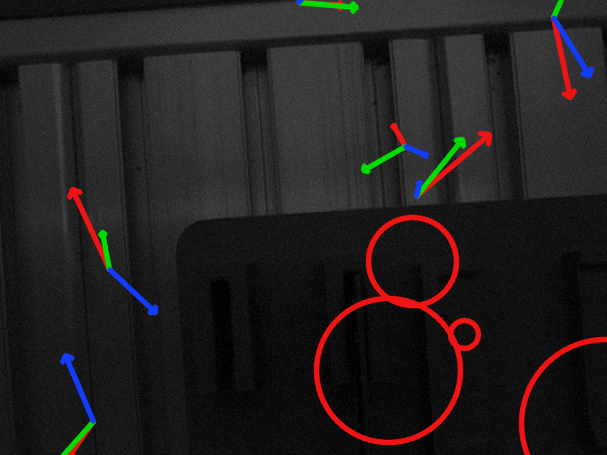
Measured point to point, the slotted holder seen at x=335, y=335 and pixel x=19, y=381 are 102 mm apart.
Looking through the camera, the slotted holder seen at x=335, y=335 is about 179 mm away.
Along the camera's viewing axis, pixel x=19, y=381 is 196 mm out.
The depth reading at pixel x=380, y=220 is 189 mm.
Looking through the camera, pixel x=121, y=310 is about 197 mm away.
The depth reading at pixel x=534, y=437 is 181 mm.
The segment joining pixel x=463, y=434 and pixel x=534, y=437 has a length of 26 mm.
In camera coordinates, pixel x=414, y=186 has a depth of 197 mm.
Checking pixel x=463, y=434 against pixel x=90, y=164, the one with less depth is pixel x=463, y=434.
